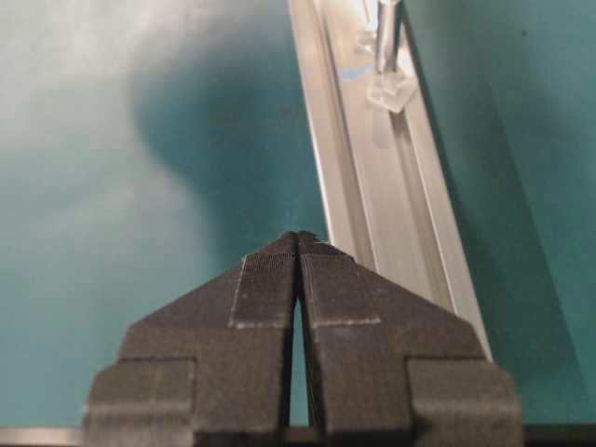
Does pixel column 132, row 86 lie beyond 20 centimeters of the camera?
yes
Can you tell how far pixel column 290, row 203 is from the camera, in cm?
Maybe 32.2 centimeters.
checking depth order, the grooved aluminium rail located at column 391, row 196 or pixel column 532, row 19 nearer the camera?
the grooved aluminium rail located at column 391, row 196
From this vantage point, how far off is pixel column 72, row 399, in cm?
That's 29.4 centimeters.
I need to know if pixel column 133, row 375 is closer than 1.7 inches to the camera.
no
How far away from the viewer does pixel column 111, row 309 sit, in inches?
Roughly 12.2 inches.
